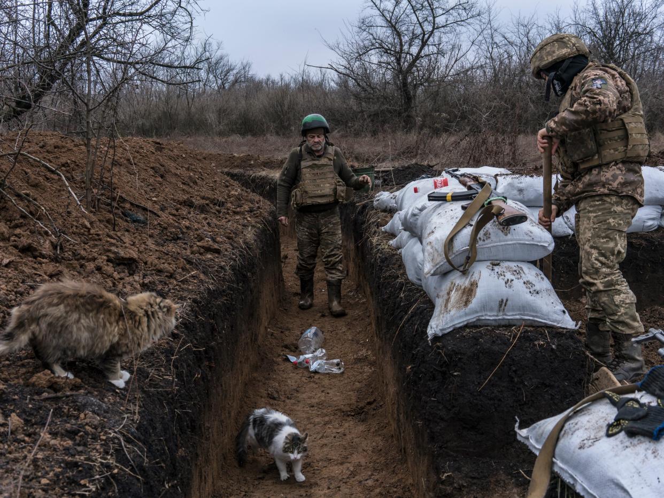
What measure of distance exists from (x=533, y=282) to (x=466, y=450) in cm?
114

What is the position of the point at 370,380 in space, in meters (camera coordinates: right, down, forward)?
(0.40, 1.37, 5.84)

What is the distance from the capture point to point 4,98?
14.7ft

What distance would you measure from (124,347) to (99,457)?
64 cm

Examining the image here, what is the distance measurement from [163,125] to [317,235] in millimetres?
13547

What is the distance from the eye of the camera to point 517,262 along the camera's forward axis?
148 inches

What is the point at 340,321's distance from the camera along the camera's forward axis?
7.74 m

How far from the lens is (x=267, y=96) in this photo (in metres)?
20.0

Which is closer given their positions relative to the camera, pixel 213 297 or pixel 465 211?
pixel 465 211

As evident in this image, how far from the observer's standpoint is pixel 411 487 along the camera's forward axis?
12.4ft

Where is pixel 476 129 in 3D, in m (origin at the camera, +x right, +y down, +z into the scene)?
(3.22, -2.68, 12.55)

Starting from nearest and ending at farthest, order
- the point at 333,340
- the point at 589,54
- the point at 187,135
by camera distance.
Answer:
the point at 589,54
the point at 333,340
the point at 187,135

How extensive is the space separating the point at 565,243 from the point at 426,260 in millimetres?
2961

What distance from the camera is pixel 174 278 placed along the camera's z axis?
4.57 meters

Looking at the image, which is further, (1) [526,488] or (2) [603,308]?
(2) [603,308]

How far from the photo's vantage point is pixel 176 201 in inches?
275

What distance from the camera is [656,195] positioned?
20.3ft

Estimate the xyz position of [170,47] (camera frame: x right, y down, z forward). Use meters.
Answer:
(-1.58, -1.98, 5.51)

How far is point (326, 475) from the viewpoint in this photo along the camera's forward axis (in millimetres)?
4262

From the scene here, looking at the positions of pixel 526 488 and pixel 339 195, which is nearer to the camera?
pixel 526 488

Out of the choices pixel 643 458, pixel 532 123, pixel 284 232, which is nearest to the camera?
pixel 643 458

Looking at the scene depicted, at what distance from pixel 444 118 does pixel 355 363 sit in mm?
12202

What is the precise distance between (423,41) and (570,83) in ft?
49.2
